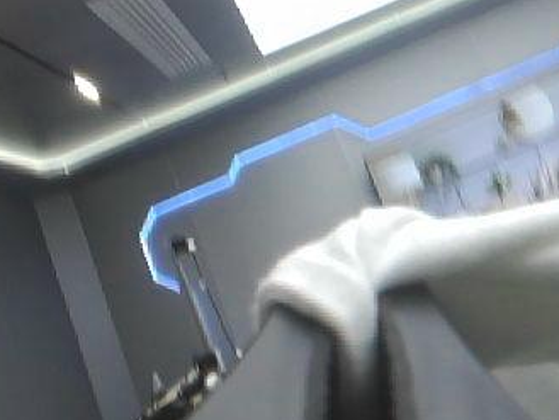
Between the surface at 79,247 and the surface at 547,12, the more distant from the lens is the surface at 79,247.
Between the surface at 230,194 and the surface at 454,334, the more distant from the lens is the surface at 230,194.
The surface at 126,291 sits 12 feet from the camera.
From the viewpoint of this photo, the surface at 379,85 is 11 feet away.
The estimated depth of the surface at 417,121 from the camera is 11 feet.
